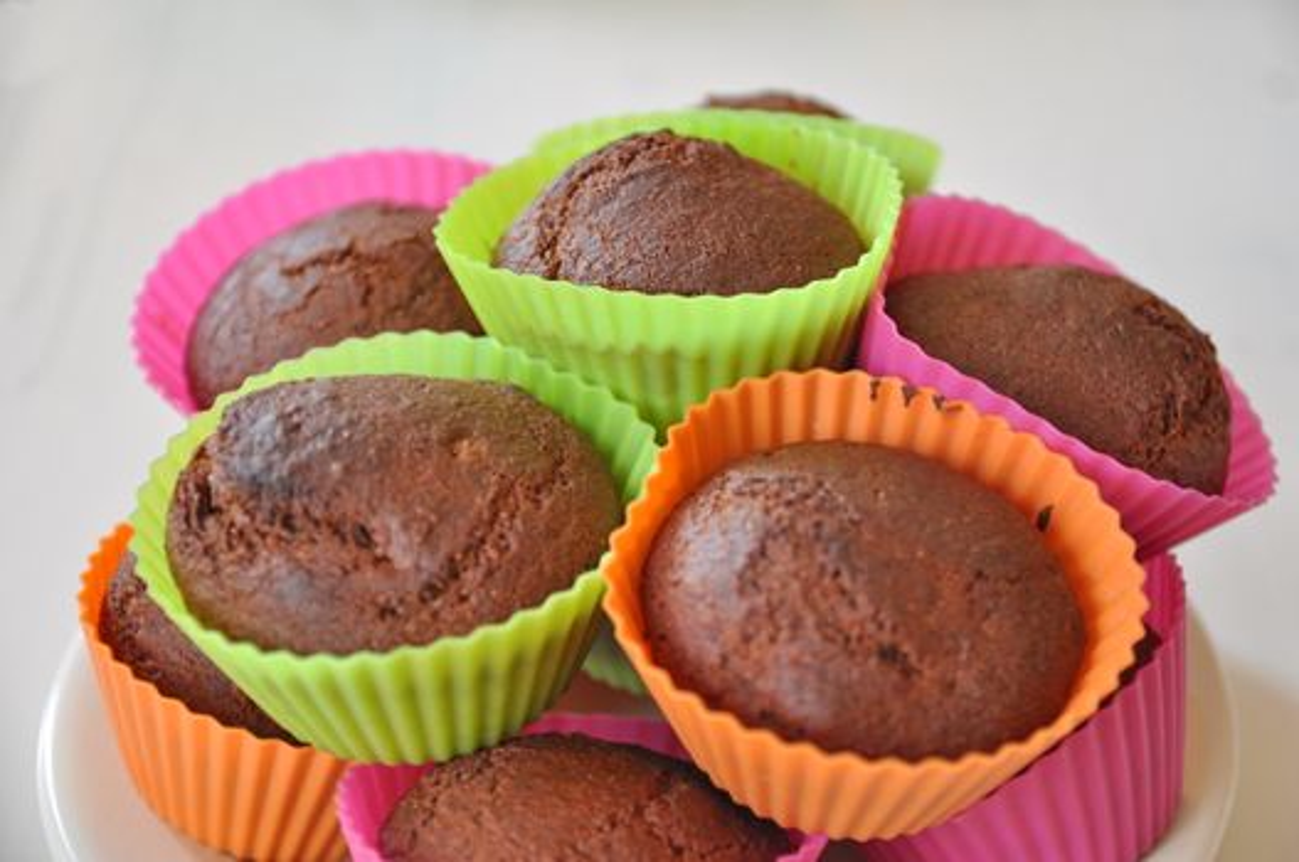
Estimate how far from the lens the green silicone cupcake cup at [442, 668] is. [cm] Approximately 29.9 cm.
Give me a length estimate for the muffin in pink cup at [977, 328]. [cm] It's about 6.5 cm long.
How long do you think the chocolate muffin at [385, 513] is? [cm] It measures roughly 5.9 cm.
Do you know how wide the green silicone cupcake cup at [442, 668] is? [cm] That'd be about 6.0 cm.
